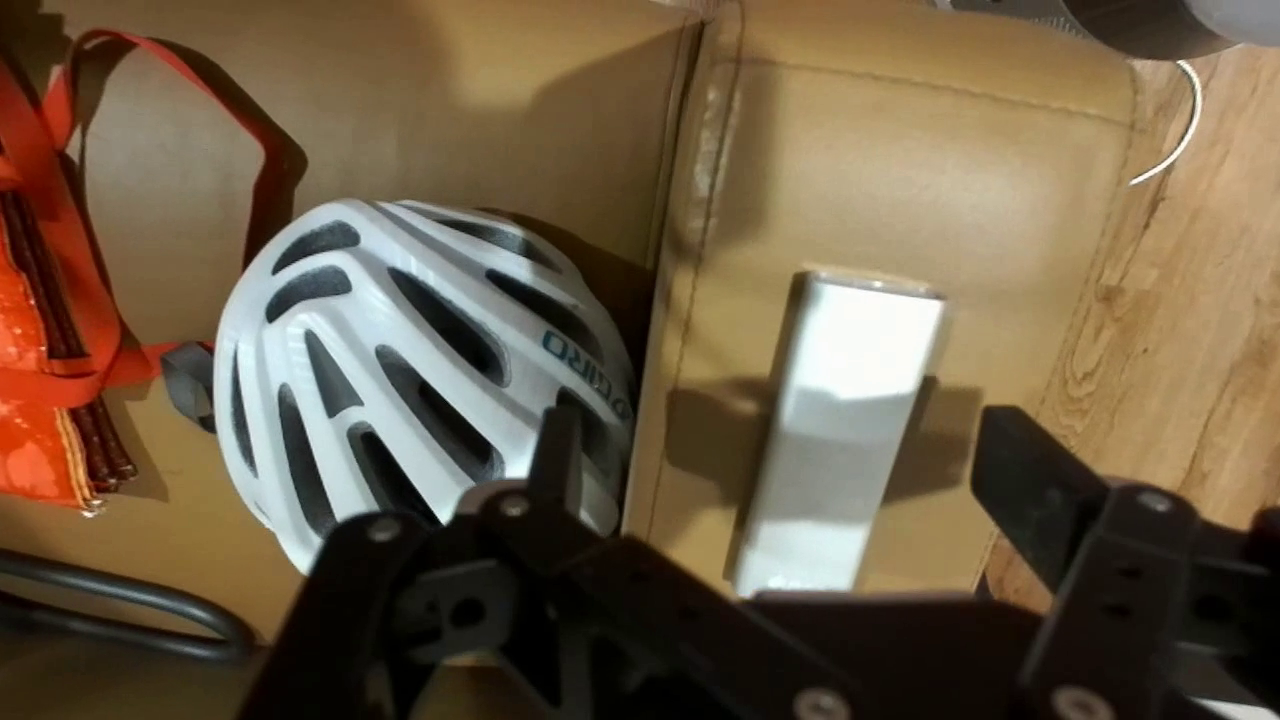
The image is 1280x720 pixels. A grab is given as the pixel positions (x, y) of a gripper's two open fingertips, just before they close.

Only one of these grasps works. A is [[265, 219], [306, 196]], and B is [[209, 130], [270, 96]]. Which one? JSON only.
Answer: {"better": "B", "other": "misses"}

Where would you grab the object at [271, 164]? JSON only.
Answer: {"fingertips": [[234, 139], [250, 90]]}

